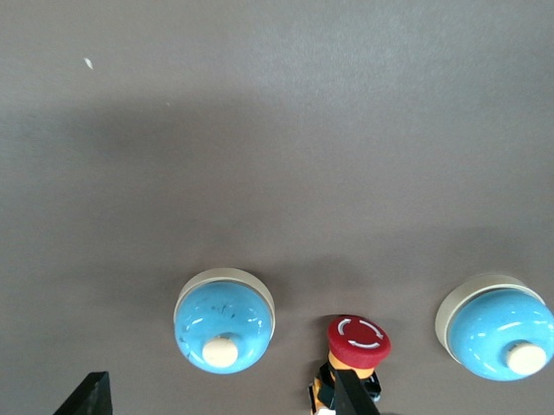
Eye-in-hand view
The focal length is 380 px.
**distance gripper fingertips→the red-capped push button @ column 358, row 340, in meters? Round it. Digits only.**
0.10

